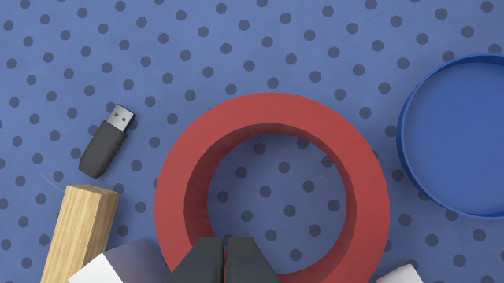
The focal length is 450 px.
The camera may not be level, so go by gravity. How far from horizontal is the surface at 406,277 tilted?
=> 3°
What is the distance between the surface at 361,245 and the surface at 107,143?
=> 0.147 m
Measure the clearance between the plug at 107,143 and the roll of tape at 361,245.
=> 0.040 m
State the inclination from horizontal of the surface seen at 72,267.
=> 0°
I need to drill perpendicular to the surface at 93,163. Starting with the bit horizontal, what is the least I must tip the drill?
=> 89°
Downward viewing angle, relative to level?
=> 82°
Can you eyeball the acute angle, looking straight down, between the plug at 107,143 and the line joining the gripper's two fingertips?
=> 58°
